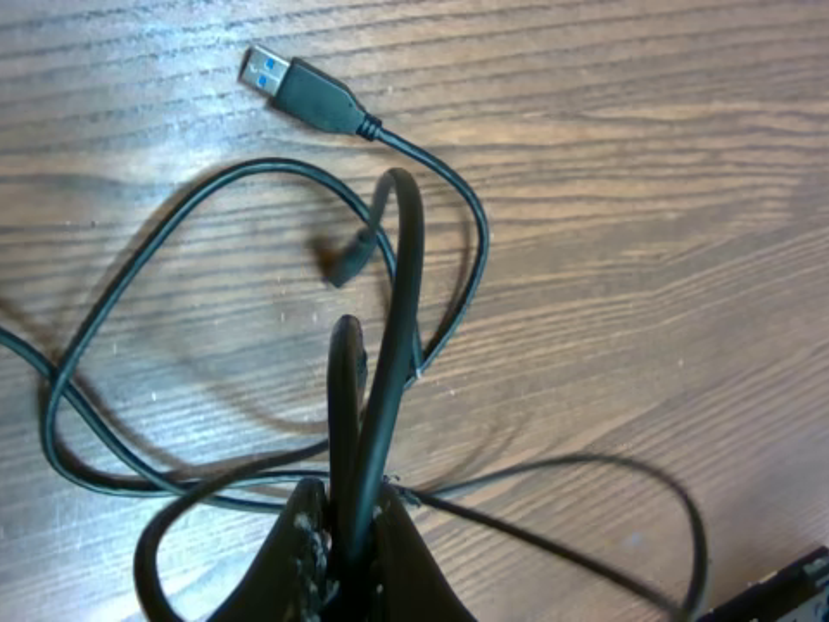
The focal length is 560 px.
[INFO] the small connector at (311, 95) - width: 0.016 meters.
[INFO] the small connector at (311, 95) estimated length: 0.049 meters.
